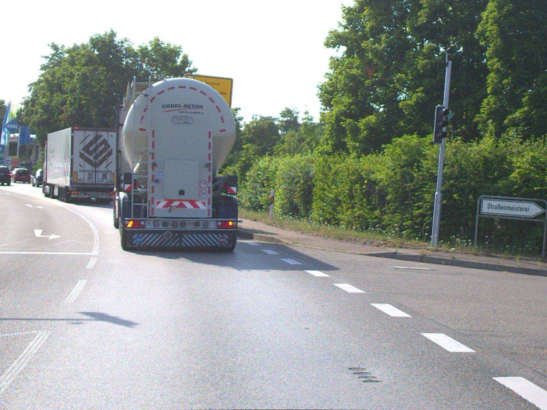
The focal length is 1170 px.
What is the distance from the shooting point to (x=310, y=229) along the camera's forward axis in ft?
108

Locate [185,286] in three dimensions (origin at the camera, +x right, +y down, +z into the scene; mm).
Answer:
(-1292, 1191, 17214)

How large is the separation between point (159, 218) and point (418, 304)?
10.3m

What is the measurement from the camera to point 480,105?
114 feet

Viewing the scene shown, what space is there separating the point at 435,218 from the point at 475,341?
17138 mm

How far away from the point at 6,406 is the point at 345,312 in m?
6.91

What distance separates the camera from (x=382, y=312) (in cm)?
1442

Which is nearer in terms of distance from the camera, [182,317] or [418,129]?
[182,317]

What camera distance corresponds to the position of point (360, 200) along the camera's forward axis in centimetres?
3253

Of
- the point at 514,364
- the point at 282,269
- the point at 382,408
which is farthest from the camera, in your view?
the point at 282,269

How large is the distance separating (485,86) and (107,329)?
81.2ft

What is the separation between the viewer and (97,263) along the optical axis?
21.1 metres

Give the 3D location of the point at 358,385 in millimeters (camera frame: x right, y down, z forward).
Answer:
(655, 1395, 9085)

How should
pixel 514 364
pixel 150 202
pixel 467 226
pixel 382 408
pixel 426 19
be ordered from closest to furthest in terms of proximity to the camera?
pixel 382 408, pixel 514 364, pixel 150 202, pixel 467 226, pixel 426 19

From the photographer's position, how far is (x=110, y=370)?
9.62m

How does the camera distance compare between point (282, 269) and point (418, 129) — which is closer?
point (282, 269)

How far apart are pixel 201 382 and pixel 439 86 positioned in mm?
27024

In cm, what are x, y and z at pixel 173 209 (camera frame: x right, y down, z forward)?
(-212, 11, 2480)

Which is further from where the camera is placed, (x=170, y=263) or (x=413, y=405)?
(x=170, y=263)

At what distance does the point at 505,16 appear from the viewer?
31583mm

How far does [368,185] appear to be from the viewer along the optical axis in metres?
32.1

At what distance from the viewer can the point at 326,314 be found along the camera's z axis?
1396cm

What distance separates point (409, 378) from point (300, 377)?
88 cm
